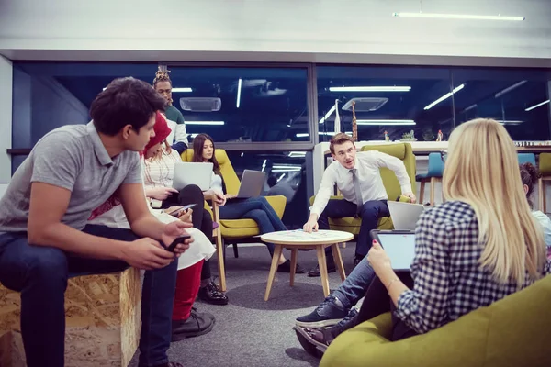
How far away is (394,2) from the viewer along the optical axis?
4.78 m

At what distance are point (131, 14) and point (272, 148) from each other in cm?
215

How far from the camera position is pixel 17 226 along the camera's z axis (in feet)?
3.89

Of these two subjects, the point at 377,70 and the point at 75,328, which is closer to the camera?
the point at 75,328

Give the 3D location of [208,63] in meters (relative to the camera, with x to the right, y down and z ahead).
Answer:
(-0.81, -1.44, 4.83)

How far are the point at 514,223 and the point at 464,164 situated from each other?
16cm

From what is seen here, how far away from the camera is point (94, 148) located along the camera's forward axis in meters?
1.22

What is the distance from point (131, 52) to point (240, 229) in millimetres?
2741

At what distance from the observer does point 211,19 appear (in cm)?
457

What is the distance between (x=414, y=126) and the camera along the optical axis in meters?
5.54

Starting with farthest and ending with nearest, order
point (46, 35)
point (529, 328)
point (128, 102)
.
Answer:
point (46, 35) → point (128, 102) → point (529, 328)

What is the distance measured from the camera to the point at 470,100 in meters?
5.47

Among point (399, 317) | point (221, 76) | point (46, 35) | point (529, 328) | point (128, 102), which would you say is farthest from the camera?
point (221, 76)

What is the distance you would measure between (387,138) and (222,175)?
92.9 inches

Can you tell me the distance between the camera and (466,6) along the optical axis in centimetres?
490

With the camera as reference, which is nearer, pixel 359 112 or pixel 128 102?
pixel 128 102

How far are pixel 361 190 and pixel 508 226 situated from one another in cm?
230

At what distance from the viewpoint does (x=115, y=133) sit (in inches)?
48.3

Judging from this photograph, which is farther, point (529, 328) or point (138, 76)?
point (138, 76)

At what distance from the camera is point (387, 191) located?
3.63 m

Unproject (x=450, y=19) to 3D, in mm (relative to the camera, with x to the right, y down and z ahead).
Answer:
(2090, -1959, 4812)

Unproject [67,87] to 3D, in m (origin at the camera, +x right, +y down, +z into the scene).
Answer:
(-2.60, -1.20, 5.04)

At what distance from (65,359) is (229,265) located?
7.29 feet
